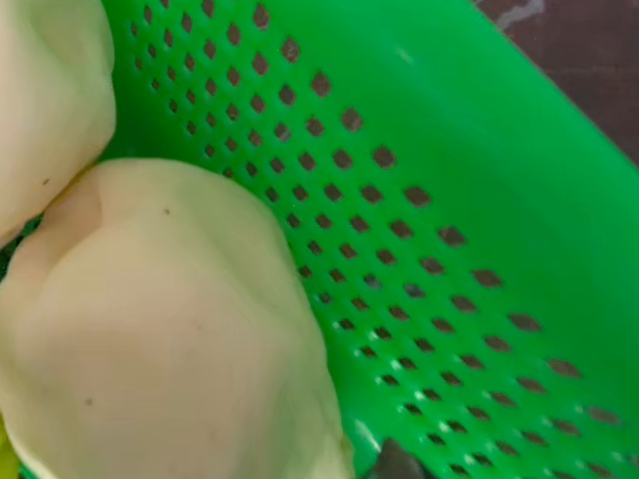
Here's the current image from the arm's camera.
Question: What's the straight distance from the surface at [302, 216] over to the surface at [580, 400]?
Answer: 5.6 cm

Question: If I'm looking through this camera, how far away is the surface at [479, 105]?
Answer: 9.7 cm

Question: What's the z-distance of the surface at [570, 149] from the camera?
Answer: 9.6 cm

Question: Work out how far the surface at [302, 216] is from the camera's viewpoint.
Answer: 14.6 cm

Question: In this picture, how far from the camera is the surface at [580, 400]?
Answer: 11.5 cm

